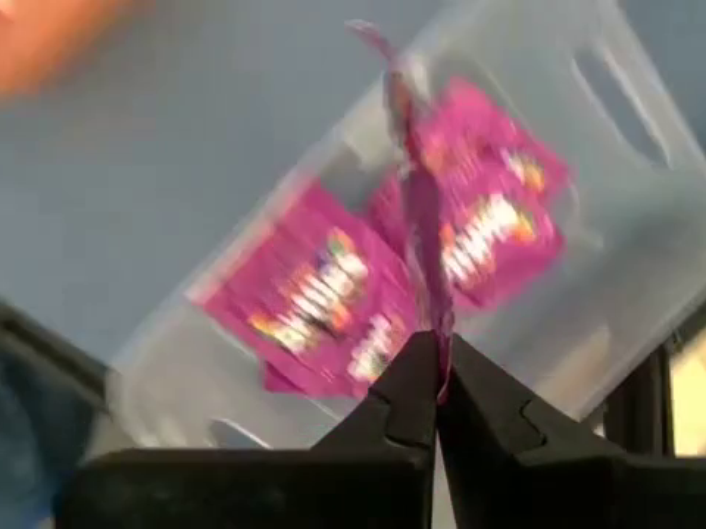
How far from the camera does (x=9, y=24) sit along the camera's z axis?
17.2 centimetres

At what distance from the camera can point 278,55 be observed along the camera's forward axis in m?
0.203

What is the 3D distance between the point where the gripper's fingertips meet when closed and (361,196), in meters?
0.118

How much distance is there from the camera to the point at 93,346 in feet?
0.728

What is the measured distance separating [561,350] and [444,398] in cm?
16.0

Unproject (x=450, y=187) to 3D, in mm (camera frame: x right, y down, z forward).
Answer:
(43, -34, 207)

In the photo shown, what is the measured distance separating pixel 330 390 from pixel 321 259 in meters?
0.063

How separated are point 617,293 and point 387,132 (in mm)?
134

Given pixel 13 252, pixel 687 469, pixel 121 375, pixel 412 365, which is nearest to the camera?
pixel 687 469

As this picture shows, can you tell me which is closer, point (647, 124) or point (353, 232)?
point (353, 232)

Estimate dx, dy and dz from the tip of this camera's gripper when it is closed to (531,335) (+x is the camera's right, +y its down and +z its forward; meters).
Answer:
(0.073, 0.018, 0.132)

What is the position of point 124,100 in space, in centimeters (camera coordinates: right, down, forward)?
(-9.1, -6.6, 19.9)

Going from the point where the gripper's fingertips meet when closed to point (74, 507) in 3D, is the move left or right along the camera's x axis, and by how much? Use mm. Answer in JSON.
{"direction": "left", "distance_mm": 41}

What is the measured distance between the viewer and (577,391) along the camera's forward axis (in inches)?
7.82

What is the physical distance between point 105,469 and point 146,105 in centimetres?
19.4

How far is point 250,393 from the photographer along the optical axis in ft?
0.773

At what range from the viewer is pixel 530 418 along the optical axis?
6.4 centimetres

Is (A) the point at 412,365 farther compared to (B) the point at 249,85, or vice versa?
(B) the point at 249,85

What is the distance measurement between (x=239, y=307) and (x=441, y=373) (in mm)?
146

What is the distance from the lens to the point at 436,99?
0.212 metres

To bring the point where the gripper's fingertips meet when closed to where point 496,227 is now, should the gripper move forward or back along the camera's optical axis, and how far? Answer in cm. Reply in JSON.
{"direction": "forward", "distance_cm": 10.4}

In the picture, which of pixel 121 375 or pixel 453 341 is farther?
pixel 121 375

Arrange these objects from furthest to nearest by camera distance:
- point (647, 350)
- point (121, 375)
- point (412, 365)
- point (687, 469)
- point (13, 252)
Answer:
point (121, 375), point (13, 252), point (647, 350), point (412, 365), point (687, 469)

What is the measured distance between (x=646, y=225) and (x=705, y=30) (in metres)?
0.103

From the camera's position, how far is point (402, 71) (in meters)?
0.212

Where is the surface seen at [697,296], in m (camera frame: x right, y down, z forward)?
(0.193, 0.018, 0.249)

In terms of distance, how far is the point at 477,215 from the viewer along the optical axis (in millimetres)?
209
